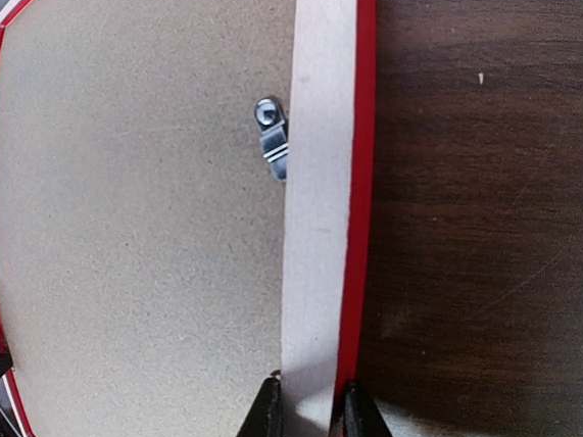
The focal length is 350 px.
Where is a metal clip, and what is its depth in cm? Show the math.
Location: (273, 140)
Opposite edges: (266, 97), (283, 181)
Apparent span = √((283 - 266)² + (181 - 97)²) = 86 px
Actual span ≈ 2.4 cm
Depth = focal length · actual span / apparent span = 350 · 2.4 / 86 = 9.8 cm
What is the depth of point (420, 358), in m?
0.087
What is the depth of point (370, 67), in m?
0.081
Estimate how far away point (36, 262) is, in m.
0.170
